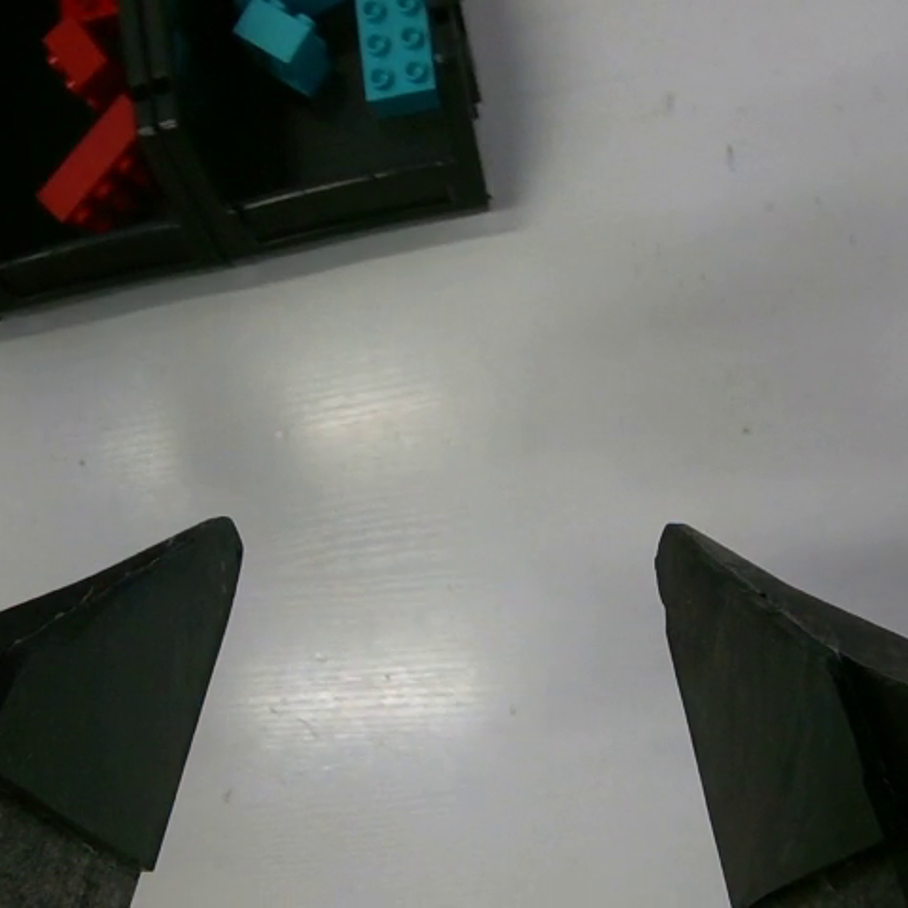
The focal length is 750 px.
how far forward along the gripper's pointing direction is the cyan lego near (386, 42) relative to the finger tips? 10.7 inches forward.
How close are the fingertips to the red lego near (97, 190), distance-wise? It measures 11.5 inches.
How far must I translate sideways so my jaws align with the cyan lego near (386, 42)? Around 1.4 inches left.
